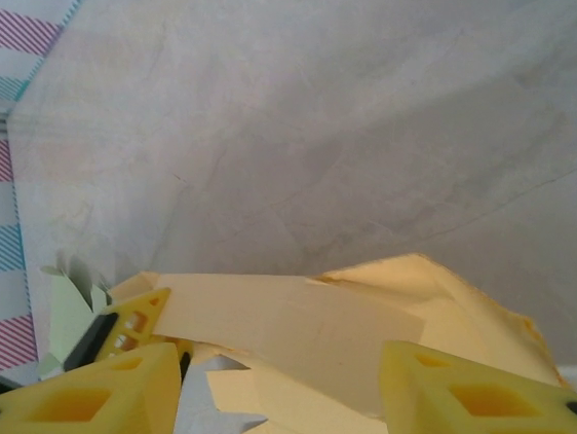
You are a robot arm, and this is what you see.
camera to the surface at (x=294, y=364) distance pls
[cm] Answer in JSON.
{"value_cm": 14.0}

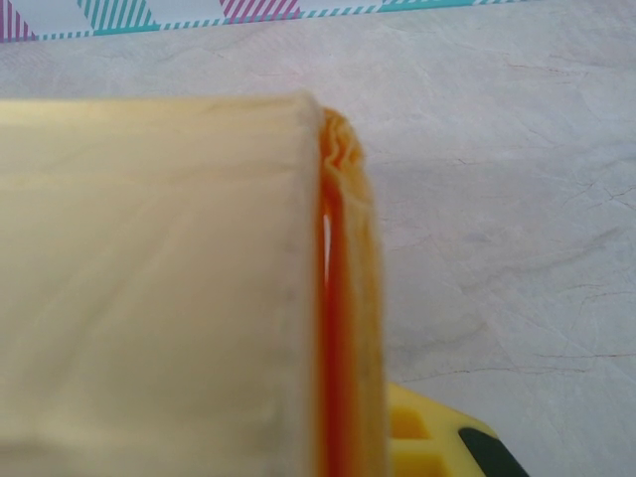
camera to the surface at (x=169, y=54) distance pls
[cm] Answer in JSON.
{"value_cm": 39.6}

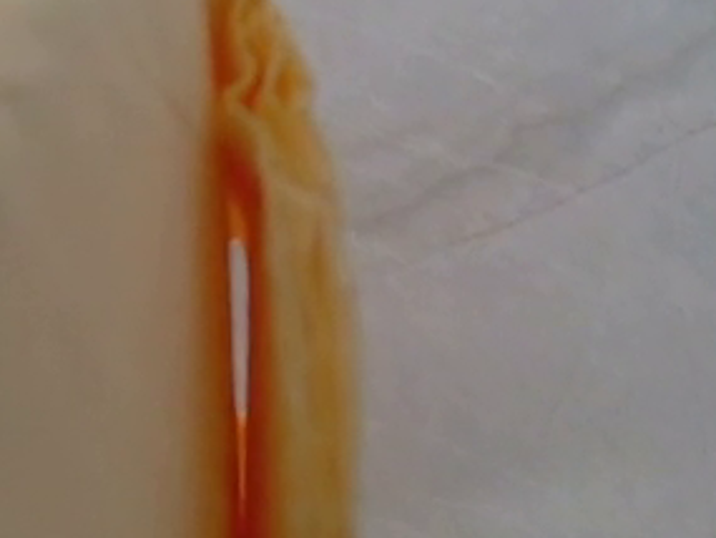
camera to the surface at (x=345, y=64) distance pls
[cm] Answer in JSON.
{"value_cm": 22.2}

